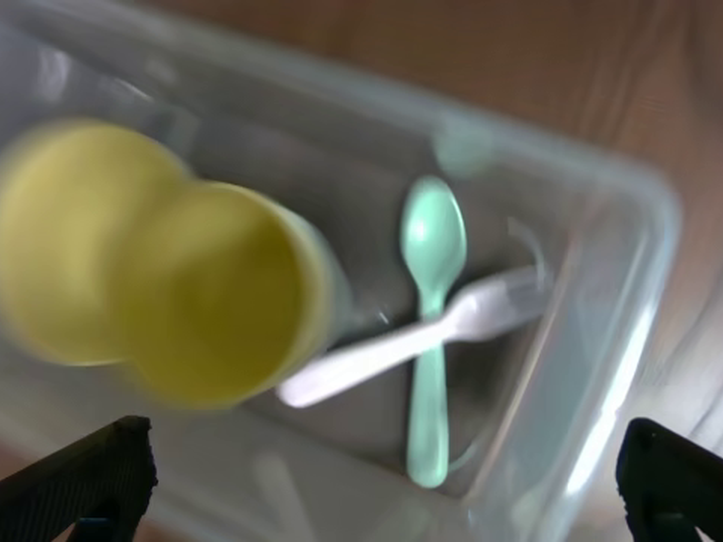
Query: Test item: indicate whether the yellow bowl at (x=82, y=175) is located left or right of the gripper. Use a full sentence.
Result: With respect to the fingers, the yellow bowl at (x=82, y=175) is located on the left.
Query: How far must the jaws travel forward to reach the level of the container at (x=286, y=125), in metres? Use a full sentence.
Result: For the fingertips to be even with the container at (x=286, y=125), the arm must advance 0.246 m.
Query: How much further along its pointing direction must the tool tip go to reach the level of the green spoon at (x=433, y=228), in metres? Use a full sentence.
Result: Only counting the approach direction, the green spoon at (x=433, y=228) is forward of the fingertip plane by 0.193 m.
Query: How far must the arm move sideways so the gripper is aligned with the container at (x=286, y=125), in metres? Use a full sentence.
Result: Seen from the wrist camera, the container at (x=286, y=125) is offset from the fingertips by 0.057 m to the left.
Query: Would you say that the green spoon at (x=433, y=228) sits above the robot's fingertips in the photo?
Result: Yes.
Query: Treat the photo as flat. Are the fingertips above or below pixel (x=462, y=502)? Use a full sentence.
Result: In the photo, the fingertips are above pixel (x=462, y=502).
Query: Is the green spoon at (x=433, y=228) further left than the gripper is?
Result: No.
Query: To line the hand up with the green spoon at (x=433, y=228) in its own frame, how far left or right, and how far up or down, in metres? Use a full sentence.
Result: In the end effector's frame, pointing the fingers straight at the green spoon at (x=433, y=228) calls for a shift of 0.032 m to the right and 0.029 m down.
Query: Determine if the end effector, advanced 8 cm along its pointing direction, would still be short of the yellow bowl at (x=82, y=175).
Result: Yes.
